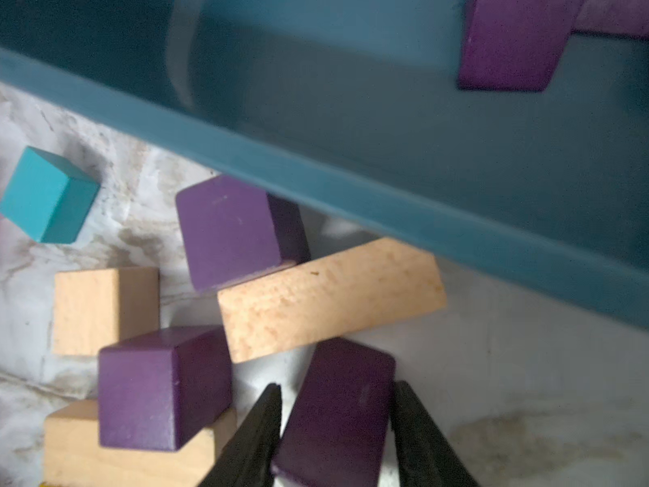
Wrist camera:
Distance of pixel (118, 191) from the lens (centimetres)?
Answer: Approximately 12.9 centimetres
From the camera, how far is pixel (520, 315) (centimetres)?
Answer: Approximately 8.9 centimetres
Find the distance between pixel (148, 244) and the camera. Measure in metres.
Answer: Approximately 0.124 metres
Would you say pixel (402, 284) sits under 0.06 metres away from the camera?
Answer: Nope
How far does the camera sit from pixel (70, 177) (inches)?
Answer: Approximately 4.7 inches
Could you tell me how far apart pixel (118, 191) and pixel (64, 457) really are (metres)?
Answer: Approximately 0.101 metres
